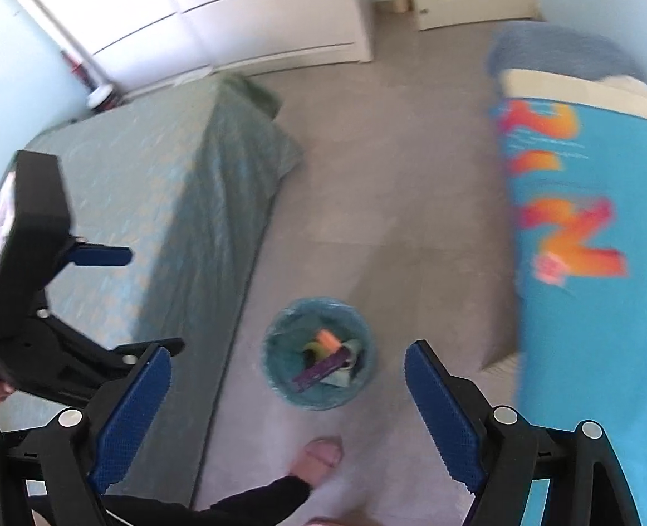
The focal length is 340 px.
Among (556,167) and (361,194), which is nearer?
(556,167)

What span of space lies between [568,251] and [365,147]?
1.121 meters

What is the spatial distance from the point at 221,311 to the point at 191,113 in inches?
23.03

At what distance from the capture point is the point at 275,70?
1.585 meters

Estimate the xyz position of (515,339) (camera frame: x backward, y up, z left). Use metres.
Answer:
(-0.842, -0.212, -0.548)

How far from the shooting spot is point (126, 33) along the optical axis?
135.7 cm

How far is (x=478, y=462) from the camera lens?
66 mm

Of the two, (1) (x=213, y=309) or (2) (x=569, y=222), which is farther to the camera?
(1) (x=213, y=309)

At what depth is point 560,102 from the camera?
0.795 ft

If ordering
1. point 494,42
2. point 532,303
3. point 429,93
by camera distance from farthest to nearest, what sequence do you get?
1. point 429,93
2. point 494,42
3. point 532,303

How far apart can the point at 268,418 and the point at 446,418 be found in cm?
96.1

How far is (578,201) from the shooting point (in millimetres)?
206

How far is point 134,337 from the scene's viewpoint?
25.50 inches

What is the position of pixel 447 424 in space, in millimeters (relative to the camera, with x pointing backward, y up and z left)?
(-84, -45, -36)

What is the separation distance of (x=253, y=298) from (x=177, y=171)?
1.578 ft

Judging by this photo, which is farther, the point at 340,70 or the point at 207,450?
the point at 340,70

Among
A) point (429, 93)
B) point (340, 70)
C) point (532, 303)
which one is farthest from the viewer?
point (340, 70)

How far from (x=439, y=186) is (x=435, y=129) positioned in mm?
273

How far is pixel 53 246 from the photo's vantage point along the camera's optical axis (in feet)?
0.377

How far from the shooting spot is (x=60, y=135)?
1.166m

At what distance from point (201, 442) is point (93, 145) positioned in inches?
42.87

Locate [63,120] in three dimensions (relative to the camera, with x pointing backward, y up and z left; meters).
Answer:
(-1.608, 0.944, 1.664)

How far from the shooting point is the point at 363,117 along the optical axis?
51.16 inches
